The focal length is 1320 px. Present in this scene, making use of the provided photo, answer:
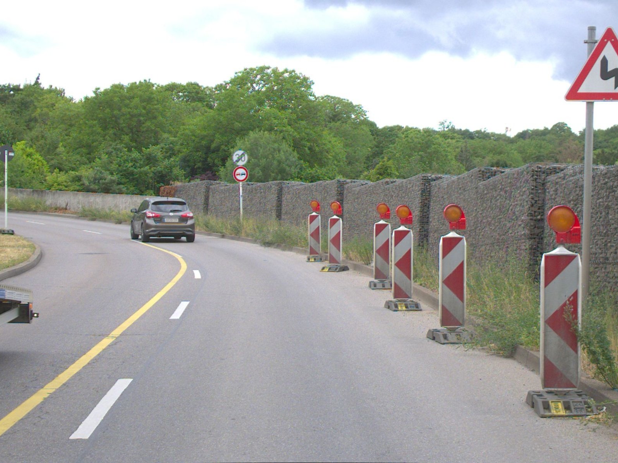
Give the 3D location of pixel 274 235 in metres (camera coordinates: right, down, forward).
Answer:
(-1.10, 0.14, 42.43)

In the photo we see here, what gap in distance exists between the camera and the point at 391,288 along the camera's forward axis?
23.8 m

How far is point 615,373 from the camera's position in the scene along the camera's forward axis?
32.9 ft

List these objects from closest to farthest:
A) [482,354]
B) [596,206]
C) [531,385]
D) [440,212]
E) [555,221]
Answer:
[531,385] → [482,354] → [596,206] → [555,221] → [440,212]

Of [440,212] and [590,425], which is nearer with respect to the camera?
[590,425]

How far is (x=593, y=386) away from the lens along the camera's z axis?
10.5 metres

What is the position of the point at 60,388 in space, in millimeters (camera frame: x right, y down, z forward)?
(-2094, 1318, 11149)

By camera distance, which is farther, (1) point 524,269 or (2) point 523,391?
(1) point 524,269

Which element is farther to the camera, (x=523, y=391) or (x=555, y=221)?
(x=555, y=221)

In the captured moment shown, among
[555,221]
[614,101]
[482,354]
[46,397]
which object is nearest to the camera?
[46,397]

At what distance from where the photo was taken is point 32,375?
39.3 ft

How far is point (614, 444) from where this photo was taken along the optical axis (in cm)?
873

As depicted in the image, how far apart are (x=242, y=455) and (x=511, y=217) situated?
40.6 ft

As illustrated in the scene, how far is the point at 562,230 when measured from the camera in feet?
58.3

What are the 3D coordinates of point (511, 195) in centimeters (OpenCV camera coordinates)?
(311, -55, 2037)

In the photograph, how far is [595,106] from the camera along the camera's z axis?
1291 cm

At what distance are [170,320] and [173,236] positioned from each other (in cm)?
2654

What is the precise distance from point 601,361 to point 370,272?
16.9m

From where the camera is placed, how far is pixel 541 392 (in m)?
11.2

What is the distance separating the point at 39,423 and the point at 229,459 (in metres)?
1.86

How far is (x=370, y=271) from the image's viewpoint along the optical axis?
2924 centimetres

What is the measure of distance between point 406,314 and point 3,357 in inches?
323

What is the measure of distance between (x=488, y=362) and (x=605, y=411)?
174 inches
